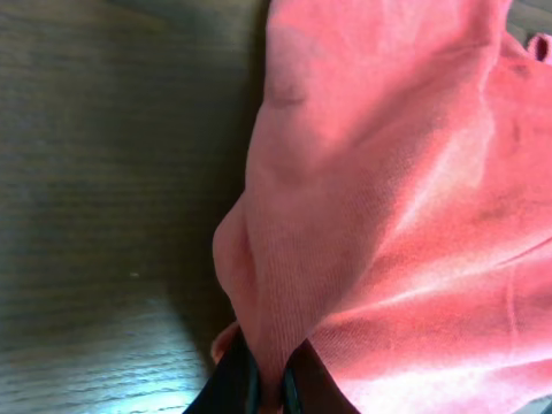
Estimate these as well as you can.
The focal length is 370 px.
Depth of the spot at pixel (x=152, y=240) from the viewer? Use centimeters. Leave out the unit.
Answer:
12.4
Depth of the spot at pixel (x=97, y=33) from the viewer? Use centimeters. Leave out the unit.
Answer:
12.1
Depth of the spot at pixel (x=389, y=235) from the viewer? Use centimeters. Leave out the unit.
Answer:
11.4
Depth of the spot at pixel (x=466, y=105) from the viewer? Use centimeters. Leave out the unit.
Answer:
13.0
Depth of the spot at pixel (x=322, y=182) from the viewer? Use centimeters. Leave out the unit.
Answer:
11.4
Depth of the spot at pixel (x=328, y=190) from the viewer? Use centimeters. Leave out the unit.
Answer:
11.3
